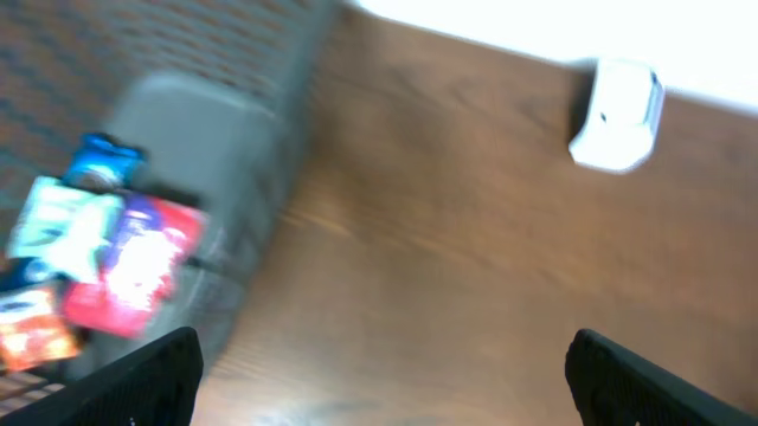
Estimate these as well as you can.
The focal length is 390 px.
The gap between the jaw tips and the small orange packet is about 413 millimeters.
